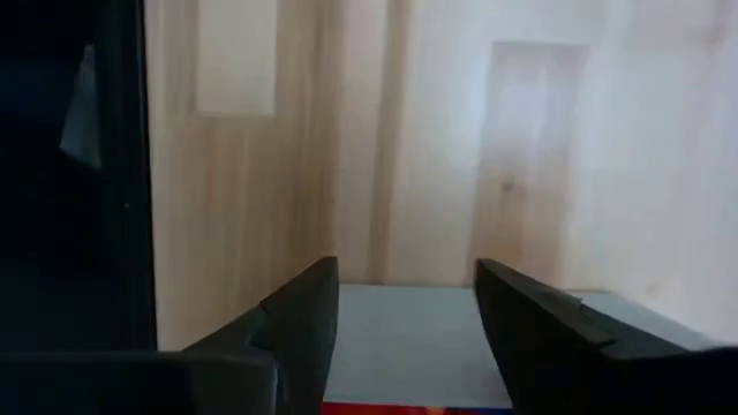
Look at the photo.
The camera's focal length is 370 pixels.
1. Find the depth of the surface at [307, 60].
I'd estimate 15.0 centimeters.
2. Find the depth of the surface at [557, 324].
I'd estimate 6.7 centimeters.
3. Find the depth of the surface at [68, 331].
I'd estimate 17.5 centimeters.
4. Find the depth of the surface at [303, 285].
I'd estimate 8.6 centimeters.
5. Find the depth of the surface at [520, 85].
I'd estimate 15.0 centimeters.
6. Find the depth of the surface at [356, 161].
I'd estimate 15.7 centimeters.
